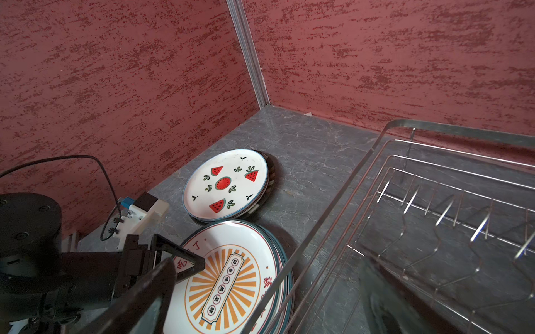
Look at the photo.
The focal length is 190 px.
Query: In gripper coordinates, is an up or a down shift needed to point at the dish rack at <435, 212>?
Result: down
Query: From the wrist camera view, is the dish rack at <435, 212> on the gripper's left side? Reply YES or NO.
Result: NO
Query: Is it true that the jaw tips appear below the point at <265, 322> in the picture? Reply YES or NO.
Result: NO
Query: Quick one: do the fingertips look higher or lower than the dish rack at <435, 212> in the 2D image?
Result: lower
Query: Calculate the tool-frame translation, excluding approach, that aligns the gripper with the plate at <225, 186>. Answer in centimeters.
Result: 8.6cm to the left and 15.8cm down
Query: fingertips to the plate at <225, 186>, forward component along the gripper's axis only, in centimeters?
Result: 31.0cm
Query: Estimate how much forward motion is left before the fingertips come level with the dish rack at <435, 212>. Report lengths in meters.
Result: 0.166m
